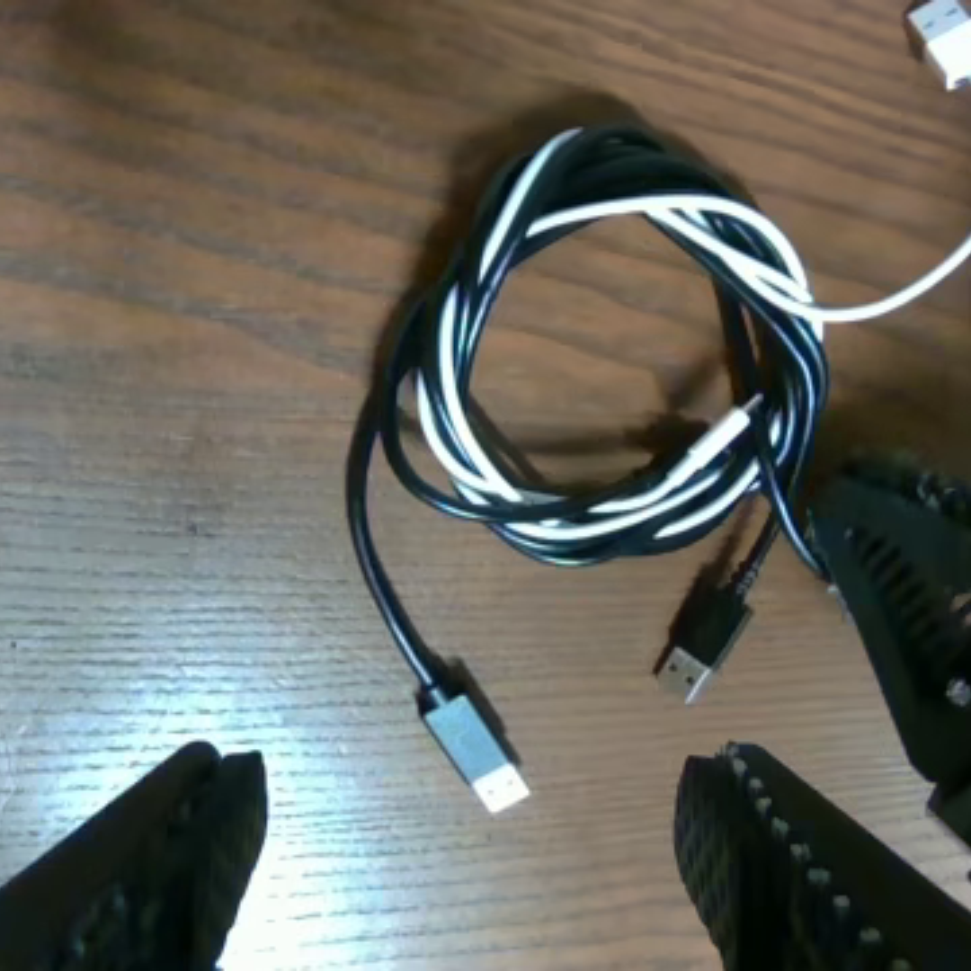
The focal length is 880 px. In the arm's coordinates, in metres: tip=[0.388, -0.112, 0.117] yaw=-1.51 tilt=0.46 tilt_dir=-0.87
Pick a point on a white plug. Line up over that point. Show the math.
White plug: pixel (964, 52)
Spot straight below the gripper: (275, 535)
Error right in the image ≈ 0.185 m
Error up in the image ≈ 0.125 m
Image right, in the arm's axes = (cos(yaw), sin(yaw)) = (cos(-1.51), sin(-1.51)) = (0.061, -0.998)
Image up, in the arm's axes = (-sin(yaw), cos(yaw)) = (0.998, 0.061)
Move = error right × image right + error up × image up = 0.185 × (0.061, -0.998) + 0.125 × (0.998, 0.061) = (0.136, -0.177) m
Goal = tip + move = (0.388, -0.112) + (0.136, -0.177) = (0.524, -0.289) m
Distance to move = √(0.136² + (-0.177)²) = 0.223 m
Already lined up (within 0.02 m)? 0.223 ≥ 0.02, so no
